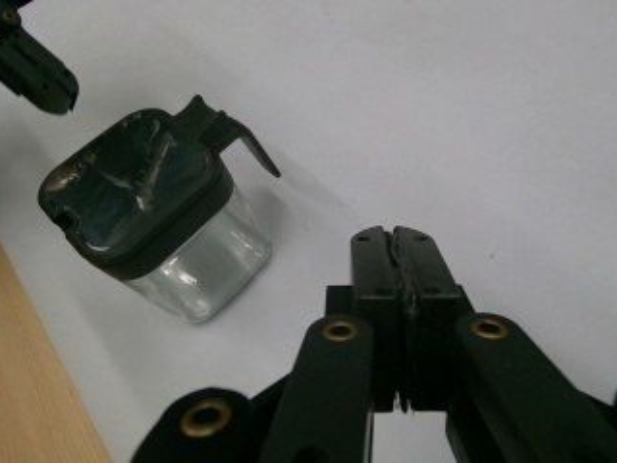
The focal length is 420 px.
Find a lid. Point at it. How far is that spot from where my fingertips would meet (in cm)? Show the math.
Where the fingertips would meet: pixel (385, 255), depth ≈ 11.2 cm
Lid: pixel (130, 197), depth ≈ 19.1 cm
Forward = object depth - fingertip depth = 19.1 - 11.2 = 7.9 cm
Right of the fingertips ≈ -11.0 cm
Down from the fingertips ≈ -2.2 cm
Total distance = √(forward² + right² + down²) = √(7.9² + (-11.0)² + (-2.2)²) = 13.7 cm
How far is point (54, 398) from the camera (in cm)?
24.1
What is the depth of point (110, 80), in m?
0.375
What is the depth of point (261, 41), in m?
0.373
